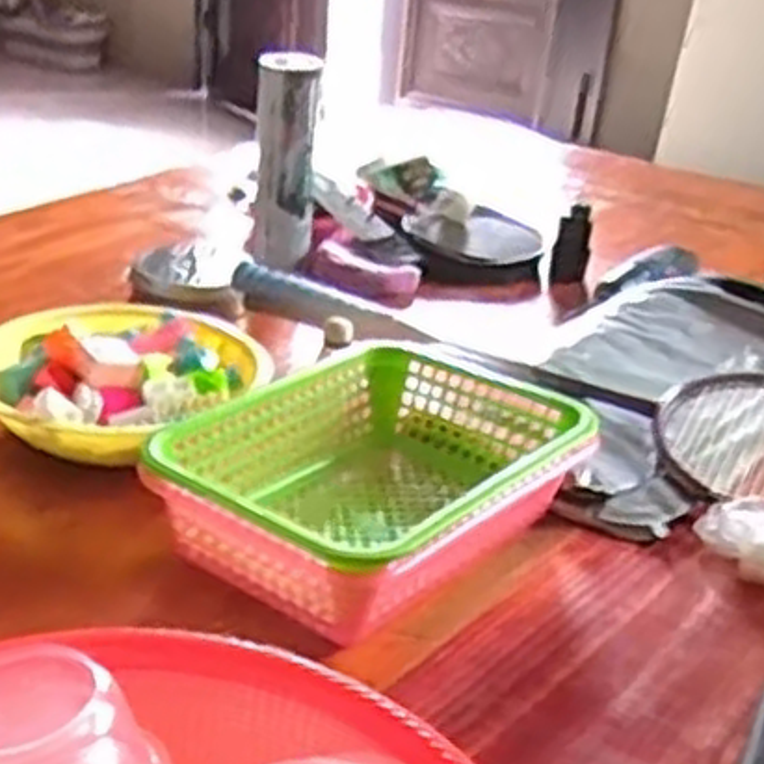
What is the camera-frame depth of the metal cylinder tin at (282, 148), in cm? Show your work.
Edge pixels: (291, 51), (282, 270)
Real size parallel to the image plane ≈ 24.4 cm
Size in pixels = √((291 − 282)² + (270 − 51)²) = 219 px
Focal length ≈ 1190 px
Depth = focal length × real size / size in pixels = 1190 × 24.4 / 219 = 132.6 cm
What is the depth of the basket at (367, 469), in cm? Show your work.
Edge pixels: (142, 461), (595, 418)
Real size parallel to the image plane ≈ 33.8 cm
Size in pixels = √((595 − 142)² + (461 − 418)²) = 455 px
Depth = focal length × real size / size in pixels = 1190 × 33.8 / 455 = 88.4 cm
